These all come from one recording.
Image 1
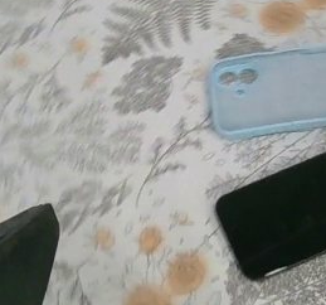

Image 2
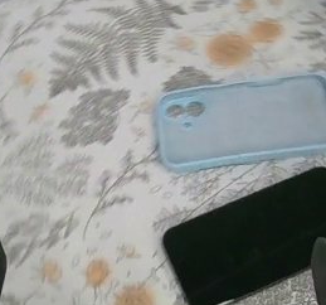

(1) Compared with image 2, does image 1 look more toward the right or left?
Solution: Left.
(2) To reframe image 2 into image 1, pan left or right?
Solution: Left.
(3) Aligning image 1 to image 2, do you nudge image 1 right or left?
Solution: Left.
